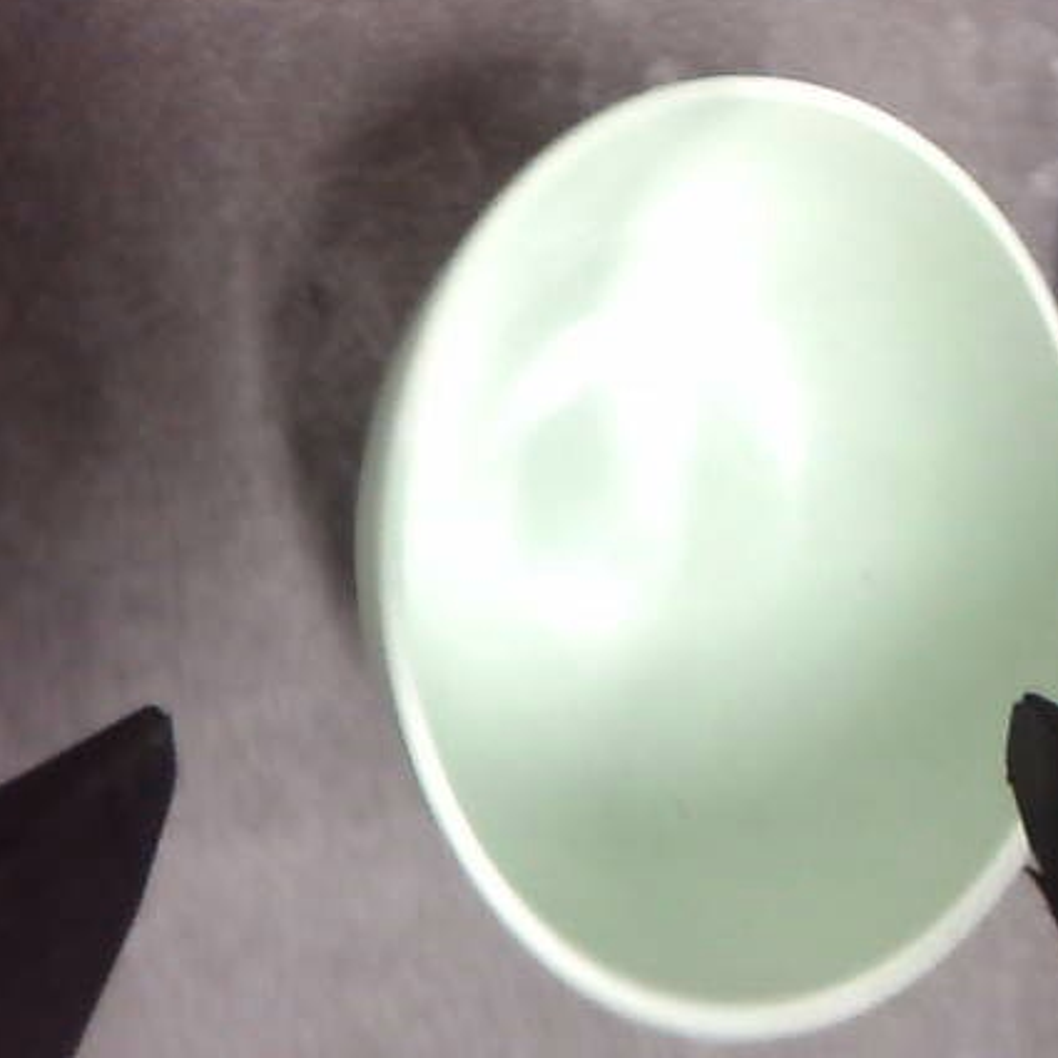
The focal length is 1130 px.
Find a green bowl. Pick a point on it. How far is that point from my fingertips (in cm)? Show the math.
Where the fingertips would meet: pixel (605, 733), depth ≈ 12.3 cm
Green bowl: pixel (730, 533), depth ≈ 22.8 cm
Forward = object depth − fingertip depth = 22.8 − 12.3 = 10.5 cm
Right of the fingertips ≈ 2.6 cm
Down from the fingertips ≈ -1.5 cm
Straight-line distance = √(forward² + right² + down²) = √(10.5² + 2.6² + (-1.5)²) = 10.9 cm
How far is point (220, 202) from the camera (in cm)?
18.5
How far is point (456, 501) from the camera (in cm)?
19.5
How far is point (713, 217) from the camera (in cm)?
20.1
